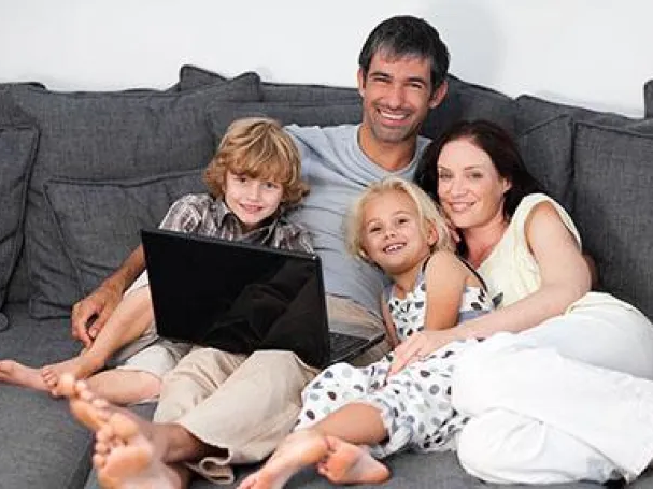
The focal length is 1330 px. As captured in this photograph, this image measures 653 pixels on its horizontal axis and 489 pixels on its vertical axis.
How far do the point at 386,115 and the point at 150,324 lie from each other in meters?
0.67

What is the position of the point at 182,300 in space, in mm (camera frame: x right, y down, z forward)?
(-257, 100, 2376)

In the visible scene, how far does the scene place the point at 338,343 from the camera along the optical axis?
2.45 meters

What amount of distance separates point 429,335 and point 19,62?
1.48m

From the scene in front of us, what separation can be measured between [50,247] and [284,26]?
82 cm

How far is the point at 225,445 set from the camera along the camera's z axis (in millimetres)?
2129

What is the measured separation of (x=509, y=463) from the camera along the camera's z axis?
6.74 ft

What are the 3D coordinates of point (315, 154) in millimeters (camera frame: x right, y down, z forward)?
(-23, -196, 2883)

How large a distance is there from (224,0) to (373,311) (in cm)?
100

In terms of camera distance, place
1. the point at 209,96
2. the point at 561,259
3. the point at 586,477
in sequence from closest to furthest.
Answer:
the point at 586,477 < the point at 561,259 < the point at 209,96

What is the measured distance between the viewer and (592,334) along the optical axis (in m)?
2.34

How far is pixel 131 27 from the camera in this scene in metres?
3.29

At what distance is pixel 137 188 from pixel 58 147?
22cm

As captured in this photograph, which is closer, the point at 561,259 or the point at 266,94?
the point at 561,259

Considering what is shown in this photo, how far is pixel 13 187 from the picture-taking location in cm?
290

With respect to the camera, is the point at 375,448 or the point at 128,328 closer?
the point at 375,448

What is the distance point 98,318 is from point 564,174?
100 centimetres

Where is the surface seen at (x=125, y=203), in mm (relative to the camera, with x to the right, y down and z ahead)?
(-427, -87, 2835)

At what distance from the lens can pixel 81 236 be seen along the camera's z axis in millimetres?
2829

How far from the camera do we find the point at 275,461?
1995 mm

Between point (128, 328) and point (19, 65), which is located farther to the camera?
point (19, 65)

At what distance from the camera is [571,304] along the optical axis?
8.17 feet

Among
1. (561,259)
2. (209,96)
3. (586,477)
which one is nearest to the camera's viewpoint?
(586,477)
